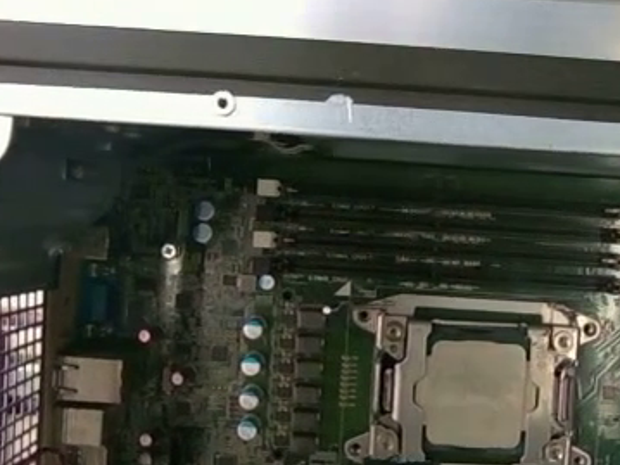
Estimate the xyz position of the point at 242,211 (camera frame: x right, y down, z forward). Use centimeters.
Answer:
(-2.8, -0.9, 29.0)

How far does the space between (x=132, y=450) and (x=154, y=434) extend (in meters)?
0.013

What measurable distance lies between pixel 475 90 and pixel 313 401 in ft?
0.602

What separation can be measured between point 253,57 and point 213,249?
0.164 metres

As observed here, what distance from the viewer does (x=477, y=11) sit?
1.002 ft

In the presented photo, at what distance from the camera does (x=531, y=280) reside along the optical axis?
0.279 m

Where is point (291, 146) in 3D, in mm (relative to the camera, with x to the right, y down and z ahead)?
(-7, -33, 264)

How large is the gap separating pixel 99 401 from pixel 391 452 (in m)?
0.117

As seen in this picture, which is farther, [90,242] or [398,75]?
[90,242]

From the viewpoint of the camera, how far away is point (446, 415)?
0.277 meters

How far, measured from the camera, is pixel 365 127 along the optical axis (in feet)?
0.444

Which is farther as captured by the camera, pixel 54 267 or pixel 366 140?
pixel 54 267

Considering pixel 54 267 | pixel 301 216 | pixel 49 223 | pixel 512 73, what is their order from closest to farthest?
pixel 512 73 → pixel 49 223 → pixel 54 267 → pixel 301 216

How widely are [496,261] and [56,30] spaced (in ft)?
0.651

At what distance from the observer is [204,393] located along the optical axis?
0.959ft

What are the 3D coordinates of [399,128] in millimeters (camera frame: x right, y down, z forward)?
(18, -21, 135)

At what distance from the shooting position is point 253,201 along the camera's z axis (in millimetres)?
289

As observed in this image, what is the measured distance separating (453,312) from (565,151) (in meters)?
0.158

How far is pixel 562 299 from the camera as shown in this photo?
28.0 cm

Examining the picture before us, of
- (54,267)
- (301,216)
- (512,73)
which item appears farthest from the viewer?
(301,216)

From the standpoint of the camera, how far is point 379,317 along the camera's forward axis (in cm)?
28.2

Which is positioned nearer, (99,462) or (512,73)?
(512,73)

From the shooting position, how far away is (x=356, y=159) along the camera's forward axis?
0.937 ft
